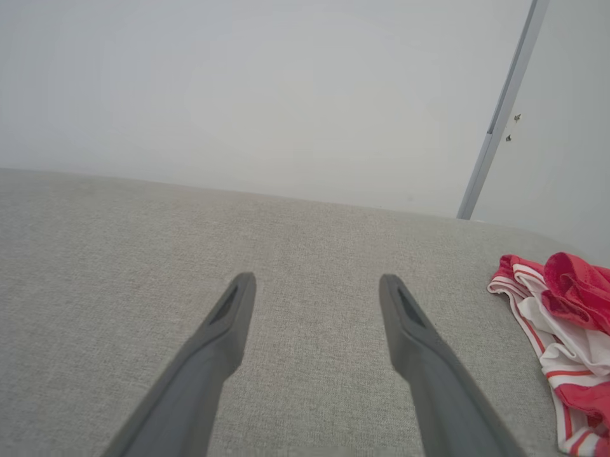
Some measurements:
Input: Is the surface at (x=68, y=425) further away from the camera than the surface at (x=484, y=318)? Answer yes or no.
Output: no
Input: How far away from the viewer does the surface at (x=371, y=95) sit?
Output: 52.6 cm
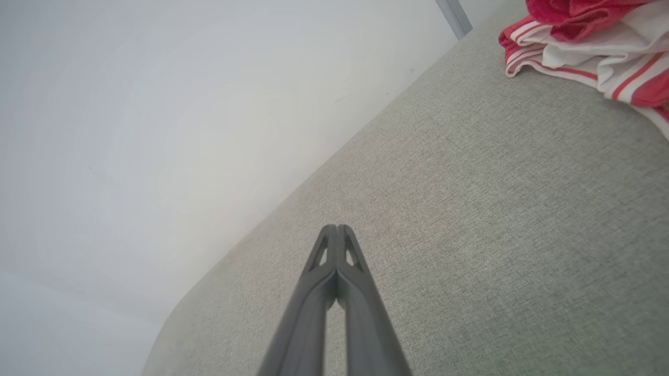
Input: Is the surface at (x=49, y=48) further away from the camera than the surface at (x=215, y=165)? Answer yes or no.
Output: no
Input: How far away from the viewer does the surface at (x=298, y=265) sit?
Output: 28.5 cm
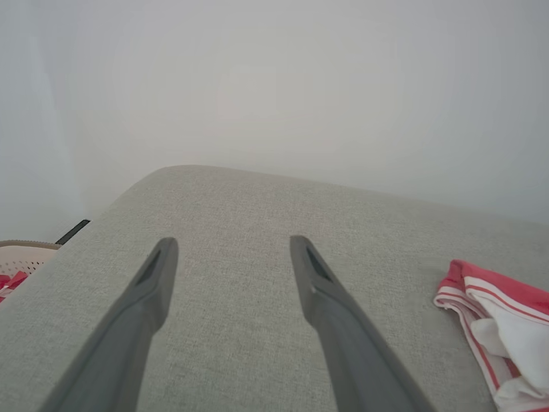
Input: How far away from the viewer does the surface at (x=40, y=79) sit?
Output: 56.6 cm
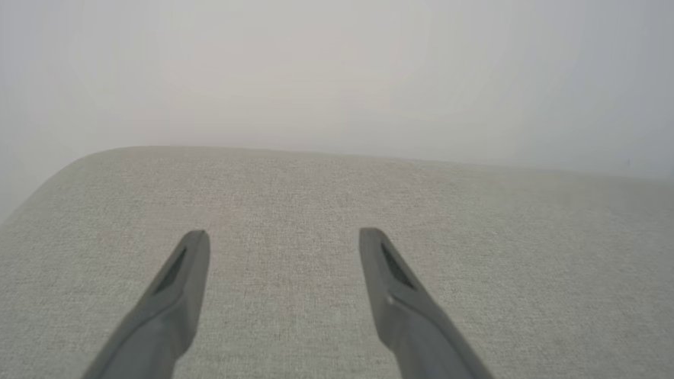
Input: How far away from the viewer does the surface at (x=408, y=55) sit?
Output: 56.9 cm
